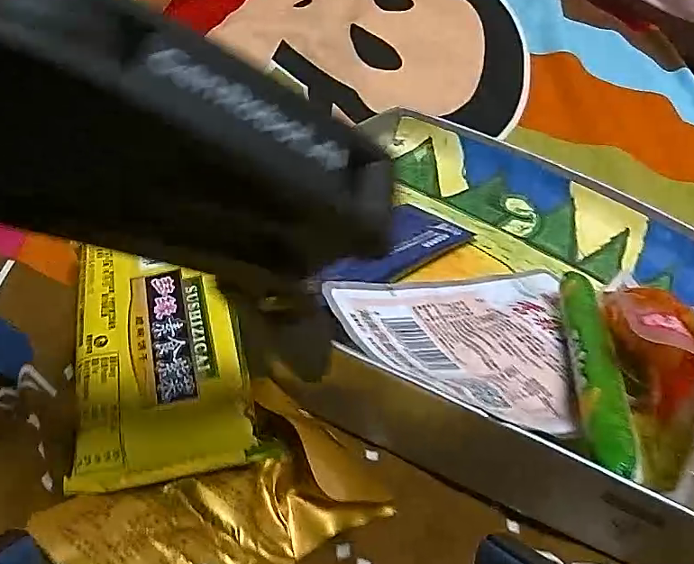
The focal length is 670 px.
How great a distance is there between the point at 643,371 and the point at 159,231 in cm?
22.1

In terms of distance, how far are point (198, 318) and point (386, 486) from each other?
7.8 centimetres

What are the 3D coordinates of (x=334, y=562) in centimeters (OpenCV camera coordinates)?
(-0.2, 7.5, 17.0)

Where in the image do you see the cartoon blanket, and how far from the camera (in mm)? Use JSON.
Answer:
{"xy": [611, 54], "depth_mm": 515}

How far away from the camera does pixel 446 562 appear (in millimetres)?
182

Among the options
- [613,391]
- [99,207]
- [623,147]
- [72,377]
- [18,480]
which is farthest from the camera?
[623,147]

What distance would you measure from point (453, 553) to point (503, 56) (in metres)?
0.41

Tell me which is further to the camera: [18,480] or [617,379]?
[617,379]

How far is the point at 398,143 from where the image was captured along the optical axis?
16.82 inches

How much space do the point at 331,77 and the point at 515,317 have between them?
23.3 cm

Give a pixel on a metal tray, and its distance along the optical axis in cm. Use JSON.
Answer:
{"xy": [593, 495], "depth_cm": 19.1}

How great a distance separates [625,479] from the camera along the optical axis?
19.8cm

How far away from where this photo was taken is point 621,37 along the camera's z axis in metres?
0.54

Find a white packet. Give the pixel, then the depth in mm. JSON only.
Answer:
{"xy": [467, 342], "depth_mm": 268}

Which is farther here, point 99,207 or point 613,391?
point 613,391

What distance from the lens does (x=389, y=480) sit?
0.686 ft

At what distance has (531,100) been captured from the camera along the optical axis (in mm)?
472

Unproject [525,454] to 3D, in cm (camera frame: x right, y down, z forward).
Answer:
(5.6, 5.1, 19.8)

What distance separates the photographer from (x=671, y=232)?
0.38m

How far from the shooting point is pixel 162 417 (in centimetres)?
17.6
